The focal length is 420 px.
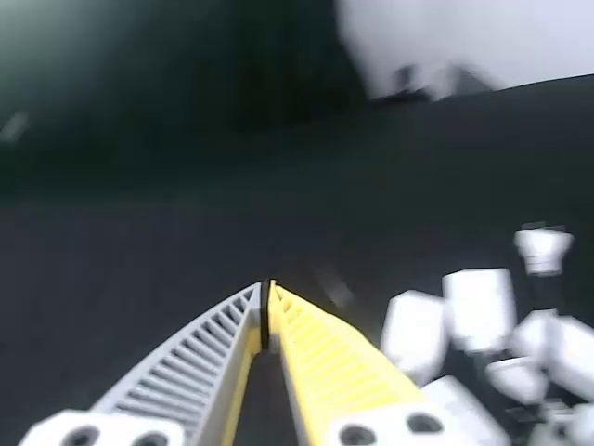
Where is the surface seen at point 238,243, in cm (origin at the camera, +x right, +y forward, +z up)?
(-3.9, 34.5, -2.1)

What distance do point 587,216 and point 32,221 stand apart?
0.474 m

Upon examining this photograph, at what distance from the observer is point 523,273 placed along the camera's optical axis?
295 mm

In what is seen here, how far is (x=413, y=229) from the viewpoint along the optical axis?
1.102ft

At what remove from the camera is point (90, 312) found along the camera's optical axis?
0.312 meters

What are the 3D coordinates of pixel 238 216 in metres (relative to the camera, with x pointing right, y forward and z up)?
(-0.042, 0.370, 0.002)

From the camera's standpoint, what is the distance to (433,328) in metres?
0.251

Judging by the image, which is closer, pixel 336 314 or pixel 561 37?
pixel 336 314

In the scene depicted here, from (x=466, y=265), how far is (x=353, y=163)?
149 mm

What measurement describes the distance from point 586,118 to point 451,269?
252mm

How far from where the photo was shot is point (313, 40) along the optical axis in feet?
1.481

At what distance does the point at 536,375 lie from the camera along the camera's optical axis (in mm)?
228

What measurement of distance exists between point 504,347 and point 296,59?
34.4 cm

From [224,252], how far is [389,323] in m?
0.146

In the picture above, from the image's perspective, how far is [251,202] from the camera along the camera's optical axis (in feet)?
1.253

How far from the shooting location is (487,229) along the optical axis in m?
0.328

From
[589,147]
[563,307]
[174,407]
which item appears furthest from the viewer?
[589,147]

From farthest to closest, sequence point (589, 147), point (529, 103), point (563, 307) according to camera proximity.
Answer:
1. point (529, 103)
2. point (589, 147)
3. point (563, 307)

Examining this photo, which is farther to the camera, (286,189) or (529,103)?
(529,103)

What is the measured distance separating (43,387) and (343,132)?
0.344m

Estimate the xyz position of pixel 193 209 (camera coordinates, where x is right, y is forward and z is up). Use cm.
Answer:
(-8.5, 38.3, 0.8)

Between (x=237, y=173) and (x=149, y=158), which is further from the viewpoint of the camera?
(x=149, y=158)

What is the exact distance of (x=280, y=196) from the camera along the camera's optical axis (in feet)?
1.256
